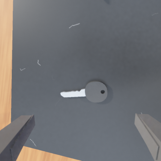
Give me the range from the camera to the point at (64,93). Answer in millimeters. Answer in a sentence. Along the camera's viewing axis, the point at (64,93) is 141 millimeters out.
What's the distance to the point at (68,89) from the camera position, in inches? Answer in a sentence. Seen from the camera, the point at (68,89) lies at a depth of 5.6 inches.
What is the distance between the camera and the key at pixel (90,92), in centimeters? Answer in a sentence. The key at pixel (90,92) is at a depth of 13.5 centimeters.
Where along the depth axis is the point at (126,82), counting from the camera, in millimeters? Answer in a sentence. The camera sees the point at (126,82) at a depth of 129 millimeters.
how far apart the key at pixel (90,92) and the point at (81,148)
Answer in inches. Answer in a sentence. Going straight from the key at pixel (90,92) to the point at (81,148) covers 2.8 inches.
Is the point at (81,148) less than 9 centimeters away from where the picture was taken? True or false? False
